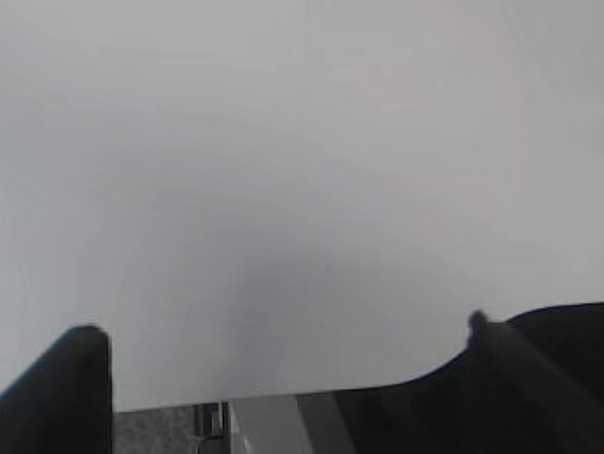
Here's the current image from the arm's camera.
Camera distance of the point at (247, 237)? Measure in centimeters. roughly 32.0 centimeters
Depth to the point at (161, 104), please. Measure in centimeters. roughly 30.7 centimeters
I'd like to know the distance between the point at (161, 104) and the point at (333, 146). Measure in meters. roughly 0.065 meters
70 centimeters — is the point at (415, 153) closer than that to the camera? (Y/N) Y
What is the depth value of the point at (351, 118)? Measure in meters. roughly 0.317 meters
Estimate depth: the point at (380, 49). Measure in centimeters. roughly 31.3 centimeters
